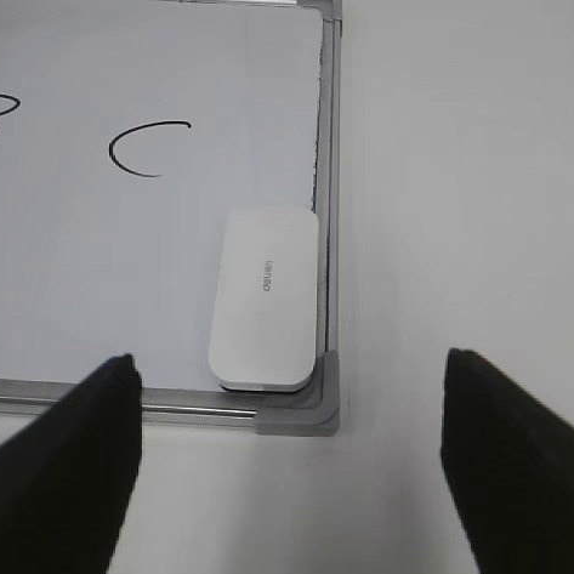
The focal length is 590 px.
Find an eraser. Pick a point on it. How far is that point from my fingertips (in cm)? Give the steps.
Where the fingertips would meet: at (290, 394), depth ≈ 12.1 cm
Eraser: at (265, 297), depth ≈ 35.4 cm
Ahead = object depth − fingertip depth = 35.4 − 12.1 = 23.3 cm
Right of the fingertips ≈ -1.8 cm
Down from the fingertips ≈ -0.8 cm
Straight-line distance = √(ahead² + right² + down²) = √(23.3² + (-1.8)² + (-0.8)²) = 23.4 cm
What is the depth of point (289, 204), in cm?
43.1
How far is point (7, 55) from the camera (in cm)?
54.1
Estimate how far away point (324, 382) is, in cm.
34.3
